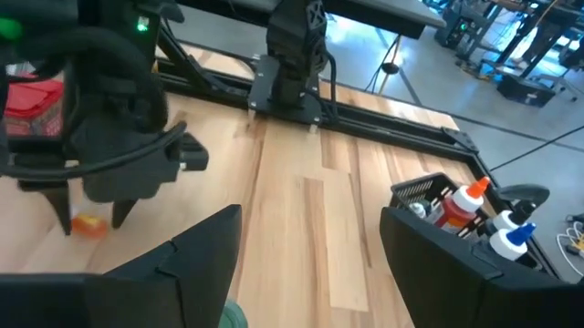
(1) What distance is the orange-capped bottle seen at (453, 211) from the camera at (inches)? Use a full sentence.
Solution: The camera is separated from the orange-capped bottle seen at (453, 211) by 12.6 inches.
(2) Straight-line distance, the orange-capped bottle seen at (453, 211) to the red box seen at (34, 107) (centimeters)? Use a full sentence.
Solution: The orange-capped bottle seen at (453, 211) and the red box seen at (34, 107) sit about 43.3 centimeters from each other.
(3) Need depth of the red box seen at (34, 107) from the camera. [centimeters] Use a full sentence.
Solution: In this image, the depth of the red box seen at (34, 107) is roughly 27.6 centimeters.
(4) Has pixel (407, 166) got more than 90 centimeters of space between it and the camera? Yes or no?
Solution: no
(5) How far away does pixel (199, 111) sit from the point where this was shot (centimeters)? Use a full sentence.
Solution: The distance between the lens and pixel (199, 111) is 46.7 centimeters.
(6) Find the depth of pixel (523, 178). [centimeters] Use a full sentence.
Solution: Pixel (523, 178) appears at a camera distance of 230.8 centimeters.
